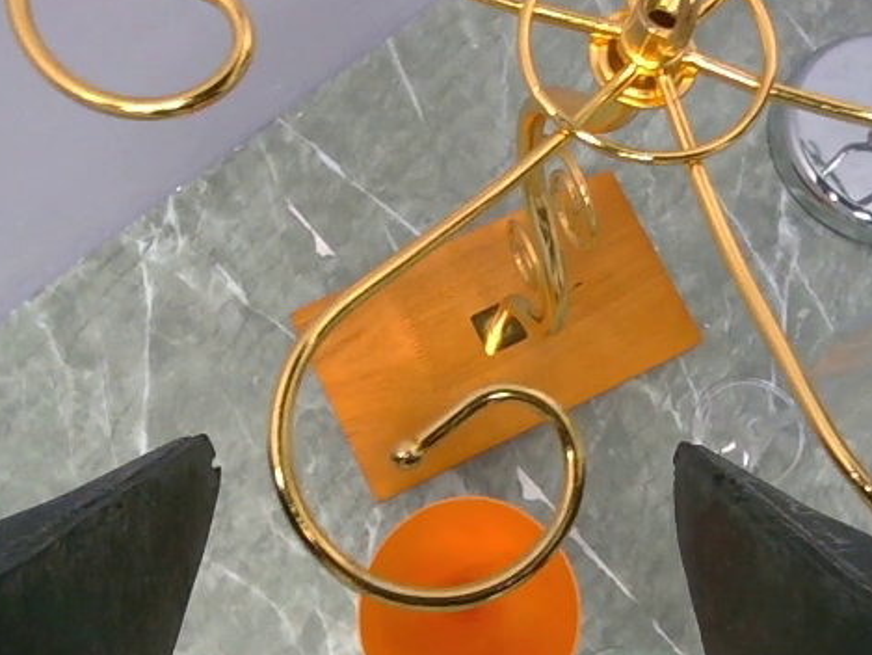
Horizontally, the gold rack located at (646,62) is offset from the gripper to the right.
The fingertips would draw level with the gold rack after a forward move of 86mm.
